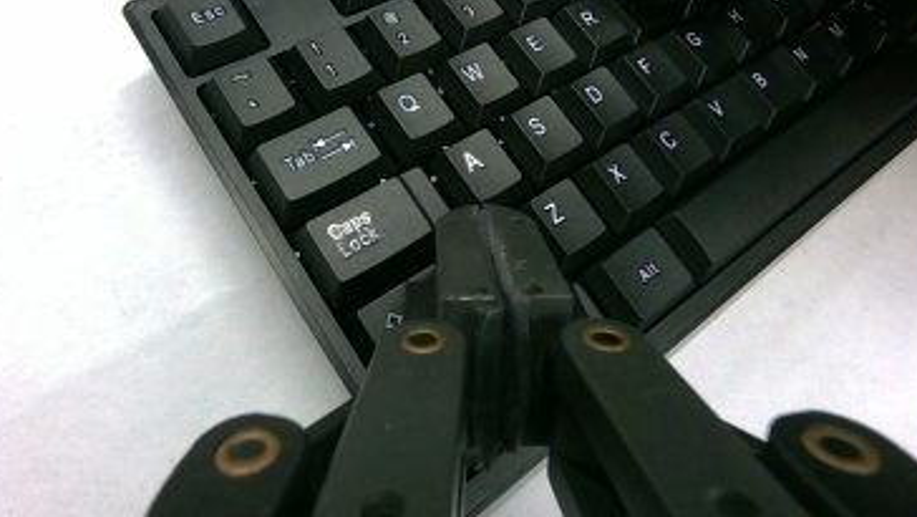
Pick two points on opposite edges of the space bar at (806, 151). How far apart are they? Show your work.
Actual span: about 1.5 cm
Edges: (789, 129), (826, 178)
Span in the image = sqrt((826 - 789)^2 + (178 - 129)^2) = 61 px
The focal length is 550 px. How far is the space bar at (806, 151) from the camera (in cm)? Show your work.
Depth = focal length * actual span / span in the image = 550 * 1.5 / 61 = 13.5 cm
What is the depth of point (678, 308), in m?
0.119
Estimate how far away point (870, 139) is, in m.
0.147
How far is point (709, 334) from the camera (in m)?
0.134
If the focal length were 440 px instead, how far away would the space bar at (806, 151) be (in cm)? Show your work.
Depth = focal length * actual span / span in the image = 440 * 1.5 / 61 = 10.8 cm
